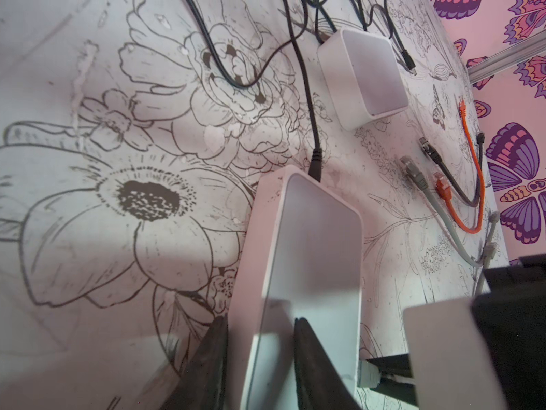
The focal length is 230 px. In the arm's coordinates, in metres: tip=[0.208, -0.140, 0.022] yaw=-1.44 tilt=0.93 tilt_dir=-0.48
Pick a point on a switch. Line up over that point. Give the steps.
Switch: at (314, 241)
Spot straight below the gripper: (258, 333)
Offset right in the image ≈ 0.025 m
Offset up in the image ≈ 0.035 m
Image right, in the arm's axes = (cos(yaw), sin(yaw)) = (cos(-1.44), sin(-1.44)) = (0.130, -0.991)
Image up, in the arm's axes = (-sin(yaw), cos(yaw)) = (0.991, 0.130)
Move = offset right * image right + offset up * image up = 0.025 * (0.130, -0.991) + 0.035 * (0.991, 0.130) = (0.038, -0.020) m
Goal = tip + move = (0.208, -0.140) + (0.038, -0.020) = (0.246, -0.160) m
Length of the move = sqrt(0.038^2 + (-0.020)^2) = 0.043 m
Lined up before moving (within 0.02 m)? 0.043 >= 0.02, so no
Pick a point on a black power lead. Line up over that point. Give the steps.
Black power lead: at (314, 167)
Spot straight below the gripper: (258, 333)
Offset right in the image ≈ 0.051 m
Offset up in the image ≈ 0.083 m
Image right, in the arm's axes = (cos(yaw), sin(yaw)) = (cos(-1.44), sin(-1.44)) = (0.130, -0.991)
Image up, in the arm's axes = (-sin(yaw), cos(yaw)) = (0.991, 0.130)
Move = offset right * image right + offset up * image up = 0.051 * (0.130, -0.991) + 0.083 * (0.991, 0.130) = (0.089, -0.040) m
Goal = tip + move = (0.208, -0.140) + (0.089, -0.040) = (0.297, -0.180) m
Length of the move = sqrt(0.089^2 + (-0.040)^2) = 0.098 m
Lined up before moving (within 0.02 m)? 0.098 >= 0.02, so no
